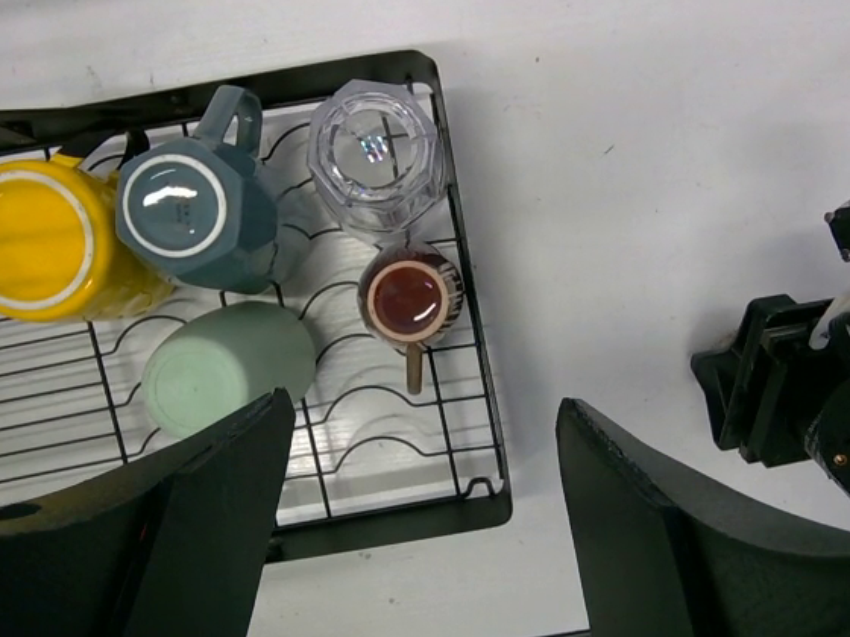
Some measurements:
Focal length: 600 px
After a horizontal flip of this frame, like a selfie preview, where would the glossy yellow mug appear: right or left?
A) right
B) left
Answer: A) right
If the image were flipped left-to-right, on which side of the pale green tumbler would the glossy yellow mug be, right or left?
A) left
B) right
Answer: B) right
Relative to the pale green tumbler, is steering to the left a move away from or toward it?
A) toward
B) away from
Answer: A) toward
